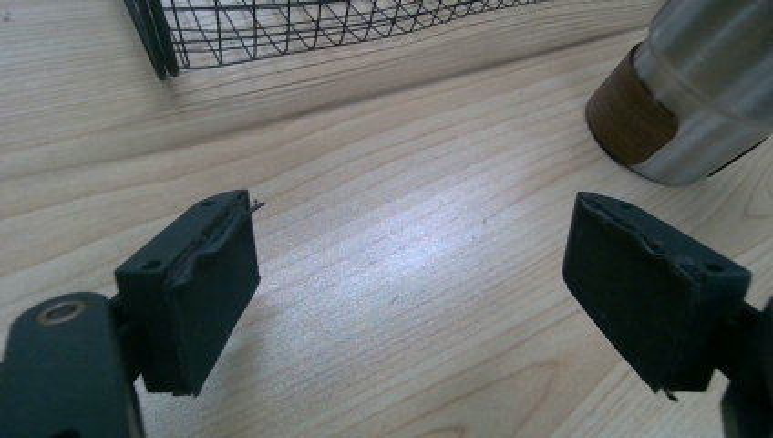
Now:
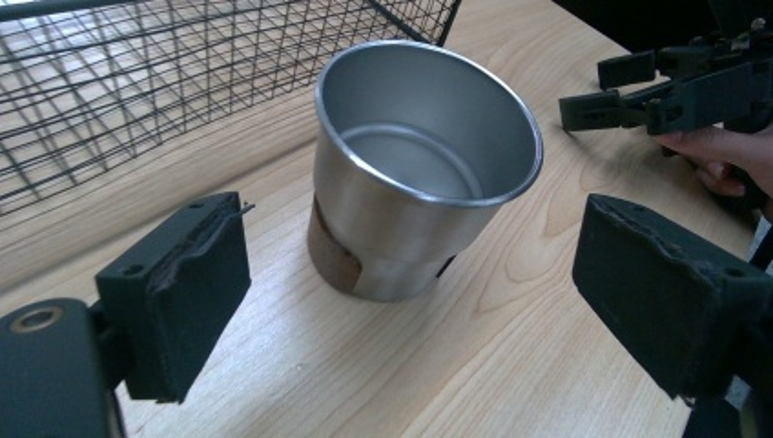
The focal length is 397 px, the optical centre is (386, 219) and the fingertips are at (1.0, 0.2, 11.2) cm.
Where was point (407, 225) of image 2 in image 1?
out of view
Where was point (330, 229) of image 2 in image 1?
[650, 83]
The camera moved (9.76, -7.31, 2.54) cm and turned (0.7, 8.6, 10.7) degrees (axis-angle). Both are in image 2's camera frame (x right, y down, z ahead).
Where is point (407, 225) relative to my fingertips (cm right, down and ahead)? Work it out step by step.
Same point in image 1: out of view, so can't triangulate
Estimated depth ≈ 12.1 cm
Right of the camera = (x - centre x) * depth / focal length = (407 - 386) * 12.1 / 397 = 0.6 cm
Down from the camera = (y - centre y) * depth / focal length = (225 - 219) * 12.1 / 397 = 0.2 cm
From the fingertips = (right, down, depth) - fingertips = (0.6, 0.2, 12.1) - (1.0, 0.2, 11.2) = (-0.4, 0.0, 0.9) cm
Would closing now pinch that exact spot? maybe
